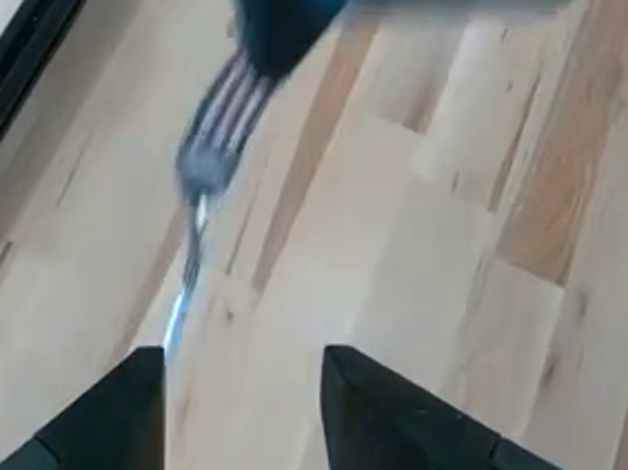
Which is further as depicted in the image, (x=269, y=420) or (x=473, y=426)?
(x=269, y=420)

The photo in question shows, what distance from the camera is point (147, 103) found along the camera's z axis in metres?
0.34

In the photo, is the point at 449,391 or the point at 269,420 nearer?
the point at 269,420

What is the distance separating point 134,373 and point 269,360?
23.6cm

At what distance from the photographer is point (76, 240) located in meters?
0.31

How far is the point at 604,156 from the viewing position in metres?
0.41

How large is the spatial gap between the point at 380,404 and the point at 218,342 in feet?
0.79

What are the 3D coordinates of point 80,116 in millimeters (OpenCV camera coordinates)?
(-111, -57, 333)

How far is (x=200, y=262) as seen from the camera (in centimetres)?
32.7

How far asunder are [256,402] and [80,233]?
109 millimetres

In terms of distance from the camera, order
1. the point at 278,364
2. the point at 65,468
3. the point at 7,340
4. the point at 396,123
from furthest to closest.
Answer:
the point at 396,123, the point at 278,364, the point at 7,340, the point at 65,468

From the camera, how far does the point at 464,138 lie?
390mm

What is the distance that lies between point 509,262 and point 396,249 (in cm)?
5.8

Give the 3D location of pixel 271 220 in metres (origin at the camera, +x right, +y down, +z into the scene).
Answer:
(-0.021, -0.007, 0.344)

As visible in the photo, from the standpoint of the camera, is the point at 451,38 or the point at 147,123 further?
the point at 451,38

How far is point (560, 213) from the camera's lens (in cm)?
39.0

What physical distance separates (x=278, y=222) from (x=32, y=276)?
0.12m

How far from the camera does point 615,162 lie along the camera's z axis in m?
0.41

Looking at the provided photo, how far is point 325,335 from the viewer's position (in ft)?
1.09

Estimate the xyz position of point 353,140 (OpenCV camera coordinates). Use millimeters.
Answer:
(18, -47, 371)

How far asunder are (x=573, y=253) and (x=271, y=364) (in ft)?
0.55

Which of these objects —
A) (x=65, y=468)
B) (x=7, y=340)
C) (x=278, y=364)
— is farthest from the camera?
(x=278, y=364)

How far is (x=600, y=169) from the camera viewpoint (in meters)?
0.41
